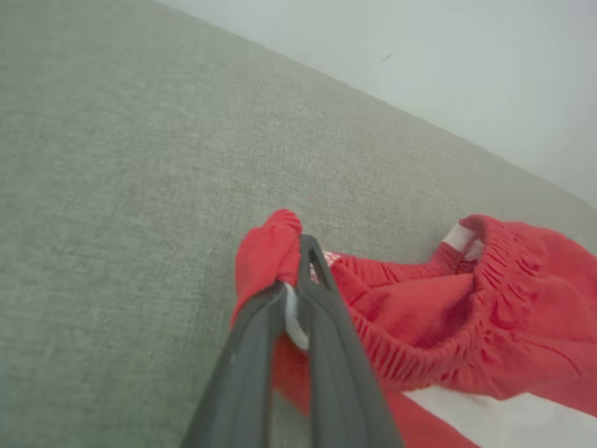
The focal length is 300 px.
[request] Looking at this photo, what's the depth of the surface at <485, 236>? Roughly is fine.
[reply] The surface at <485, 236> sits about 18 centimetres away.
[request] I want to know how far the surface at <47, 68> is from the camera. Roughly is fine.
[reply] Depth: 17 centimetres.
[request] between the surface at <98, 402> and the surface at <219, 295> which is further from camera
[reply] It would be the surface at <219, 295>.
